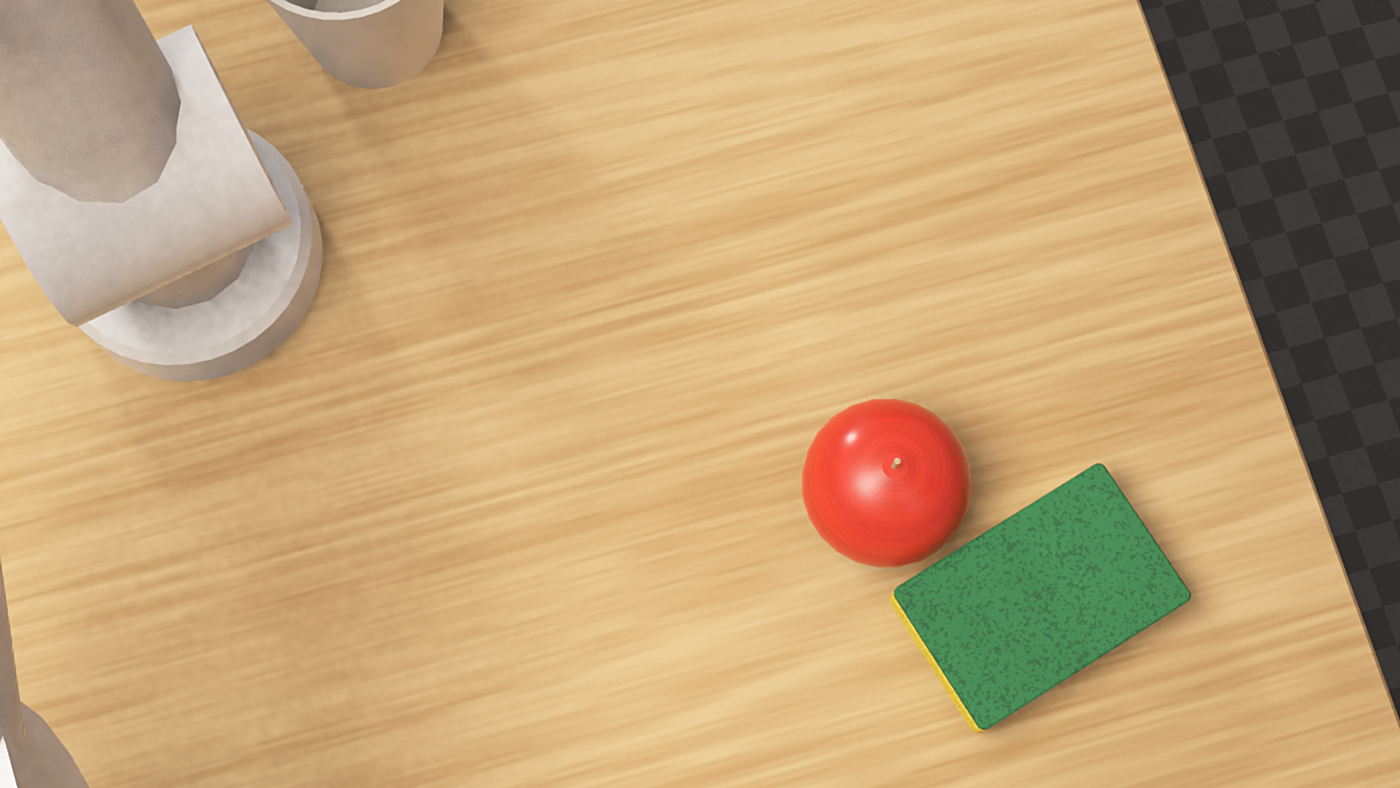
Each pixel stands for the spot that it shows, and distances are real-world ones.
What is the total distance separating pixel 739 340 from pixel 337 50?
212 mm

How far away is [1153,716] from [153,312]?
17.79 inches

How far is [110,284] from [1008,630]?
38.2cm

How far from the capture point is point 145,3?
90.5cm

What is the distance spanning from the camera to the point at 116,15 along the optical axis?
2.235ft

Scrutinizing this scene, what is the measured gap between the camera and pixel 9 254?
2.869ft

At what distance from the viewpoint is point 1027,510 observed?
82.8 cm

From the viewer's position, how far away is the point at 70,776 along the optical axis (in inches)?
25.29

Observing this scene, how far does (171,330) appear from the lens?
2.725 feet

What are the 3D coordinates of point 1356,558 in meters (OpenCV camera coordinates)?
(0.544, 0.136, 1.644)

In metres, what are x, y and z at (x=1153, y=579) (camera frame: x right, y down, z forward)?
(0.188, 0.077, 0.821)

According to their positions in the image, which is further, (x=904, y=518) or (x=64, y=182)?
(x=904, y=518)

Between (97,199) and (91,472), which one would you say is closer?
(97,199)

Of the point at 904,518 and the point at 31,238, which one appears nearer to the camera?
the point at 31,238

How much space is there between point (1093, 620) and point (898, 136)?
234mm

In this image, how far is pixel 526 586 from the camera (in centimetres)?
84.1

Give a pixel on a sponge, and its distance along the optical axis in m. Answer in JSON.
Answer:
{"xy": [1038, 597], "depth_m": 0.819}

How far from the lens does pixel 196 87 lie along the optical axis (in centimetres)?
73.8
